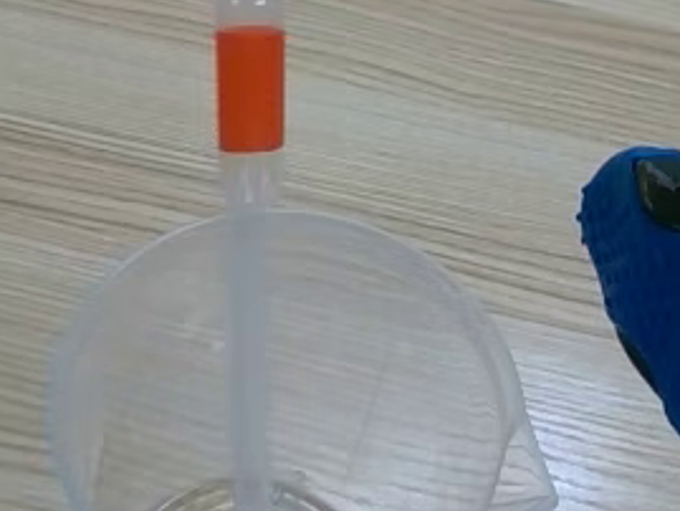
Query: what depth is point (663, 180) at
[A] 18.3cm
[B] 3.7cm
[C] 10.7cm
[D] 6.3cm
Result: [C] 10.7cm
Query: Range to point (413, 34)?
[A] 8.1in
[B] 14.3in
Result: [B] 14.3in
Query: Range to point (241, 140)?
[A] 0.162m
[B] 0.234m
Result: [A] 0.162m
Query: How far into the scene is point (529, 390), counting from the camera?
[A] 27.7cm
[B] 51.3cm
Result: [A] 27.7cm
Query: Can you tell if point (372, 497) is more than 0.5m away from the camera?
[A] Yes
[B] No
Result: [B] No
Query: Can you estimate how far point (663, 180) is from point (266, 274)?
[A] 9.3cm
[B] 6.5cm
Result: [A] 9.3cm
